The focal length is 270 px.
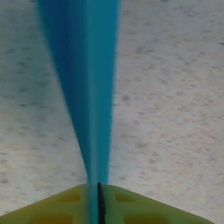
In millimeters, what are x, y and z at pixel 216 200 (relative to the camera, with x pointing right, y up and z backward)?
(104, -88, -281)

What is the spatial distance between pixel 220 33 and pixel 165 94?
7.1 cm

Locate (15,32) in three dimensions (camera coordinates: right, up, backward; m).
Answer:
(-0.046, 0.038, -0.125)

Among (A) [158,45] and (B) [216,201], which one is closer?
(A) [158,45]

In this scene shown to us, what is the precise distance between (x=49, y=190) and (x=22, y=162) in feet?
0.09

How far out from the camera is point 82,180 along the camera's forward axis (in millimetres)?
174

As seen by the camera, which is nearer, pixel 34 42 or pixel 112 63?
pixel 34 42

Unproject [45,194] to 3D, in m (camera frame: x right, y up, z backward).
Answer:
(-0.039, -0.049, -0.161)

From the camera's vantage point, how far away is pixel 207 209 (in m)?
0.28

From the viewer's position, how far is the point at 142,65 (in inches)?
6.98

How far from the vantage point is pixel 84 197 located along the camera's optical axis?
0.259 ft

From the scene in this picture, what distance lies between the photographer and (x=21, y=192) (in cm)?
15.1

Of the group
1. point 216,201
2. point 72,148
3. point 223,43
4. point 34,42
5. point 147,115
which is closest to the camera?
point 34,42

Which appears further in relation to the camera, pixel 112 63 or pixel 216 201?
pixel 216 201

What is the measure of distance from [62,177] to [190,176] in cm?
12.7

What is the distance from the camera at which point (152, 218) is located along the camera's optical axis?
7.1cm

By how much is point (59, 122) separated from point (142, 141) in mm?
70

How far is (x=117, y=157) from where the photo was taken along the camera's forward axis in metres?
0.19

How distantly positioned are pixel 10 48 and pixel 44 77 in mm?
23

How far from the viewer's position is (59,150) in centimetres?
15.8

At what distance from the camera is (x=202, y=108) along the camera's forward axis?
0.23 metres

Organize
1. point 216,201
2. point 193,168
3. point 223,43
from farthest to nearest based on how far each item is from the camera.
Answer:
point 216,201 → point 193,168 → point 223,43

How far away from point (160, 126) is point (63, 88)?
8.6 cm
